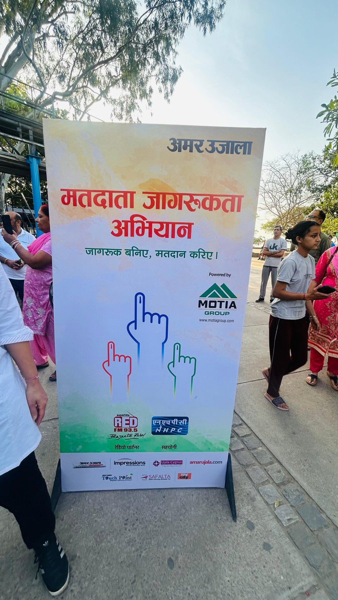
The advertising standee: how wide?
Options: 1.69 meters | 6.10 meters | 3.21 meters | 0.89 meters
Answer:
0.89 meters
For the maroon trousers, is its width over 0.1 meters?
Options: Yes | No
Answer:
Yes
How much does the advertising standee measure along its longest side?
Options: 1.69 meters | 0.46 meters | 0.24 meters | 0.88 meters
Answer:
1.69 meters
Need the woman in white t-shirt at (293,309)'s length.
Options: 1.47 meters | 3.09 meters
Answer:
1.47 meters
